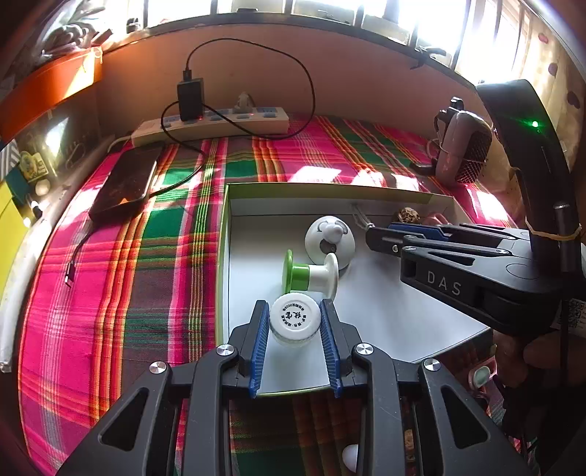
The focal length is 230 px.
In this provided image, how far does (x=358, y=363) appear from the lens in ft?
0.237

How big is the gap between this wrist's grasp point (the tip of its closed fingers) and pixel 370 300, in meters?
0.062

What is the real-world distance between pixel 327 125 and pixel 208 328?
1.281 ft

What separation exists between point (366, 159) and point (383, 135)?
0.511ft

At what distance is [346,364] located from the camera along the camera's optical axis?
7.1cm

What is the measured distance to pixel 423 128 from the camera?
1.480 ft

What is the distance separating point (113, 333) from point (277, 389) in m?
0.119

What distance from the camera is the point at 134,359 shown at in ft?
0.352

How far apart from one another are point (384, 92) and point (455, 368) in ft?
1.680

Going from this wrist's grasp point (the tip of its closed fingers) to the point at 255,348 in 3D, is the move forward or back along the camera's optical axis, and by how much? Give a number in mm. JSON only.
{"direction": "back", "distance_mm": 51}

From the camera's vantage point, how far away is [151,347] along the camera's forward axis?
0.377 ft

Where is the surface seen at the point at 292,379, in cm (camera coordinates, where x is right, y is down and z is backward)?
(0.0, 7.7, -11.6)

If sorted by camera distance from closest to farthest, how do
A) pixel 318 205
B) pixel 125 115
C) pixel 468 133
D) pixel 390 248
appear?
pixel 390 248
pixel 318 205
pixel 468 133
pixel 125 115

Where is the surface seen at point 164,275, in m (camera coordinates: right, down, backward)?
(-0.096, 0.020, -0.149)

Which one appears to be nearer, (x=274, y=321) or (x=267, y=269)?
(x=274, y=321)

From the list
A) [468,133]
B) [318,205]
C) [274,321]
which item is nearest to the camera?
[274,321]

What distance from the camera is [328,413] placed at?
105 mm

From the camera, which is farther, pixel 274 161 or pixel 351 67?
pixel 351 67

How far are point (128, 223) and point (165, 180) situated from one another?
0.235 ft

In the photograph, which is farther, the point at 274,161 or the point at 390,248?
the point at 274,161

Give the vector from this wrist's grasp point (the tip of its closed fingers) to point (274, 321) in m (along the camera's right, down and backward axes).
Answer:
(-0.009, 0.001, 0.023)

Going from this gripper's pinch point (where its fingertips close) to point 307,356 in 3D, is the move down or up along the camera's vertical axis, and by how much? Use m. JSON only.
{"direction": "down", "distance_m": 0.031}

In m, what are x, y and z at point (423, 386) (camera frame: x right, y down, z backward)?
(0.043, 0.046, -0.055)

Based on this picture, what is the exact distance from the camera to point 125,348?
11.0cm

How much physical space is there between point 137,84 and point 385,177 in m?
0.480

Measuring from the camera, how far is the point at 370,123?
43.1cm

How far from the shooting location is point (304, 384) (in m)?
0.115
